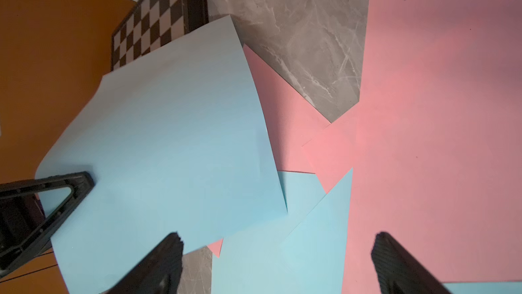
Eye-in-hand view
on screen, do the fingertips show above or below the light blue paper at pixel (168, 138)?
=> below
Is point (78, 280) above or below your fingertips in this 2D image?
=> below
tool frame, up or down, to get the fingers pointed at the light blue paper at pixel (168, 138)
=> down
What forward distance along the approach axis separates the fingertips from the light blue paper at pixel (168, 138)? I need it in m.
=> 0.139 metres
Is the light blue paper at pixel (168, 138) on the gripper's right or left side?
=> left
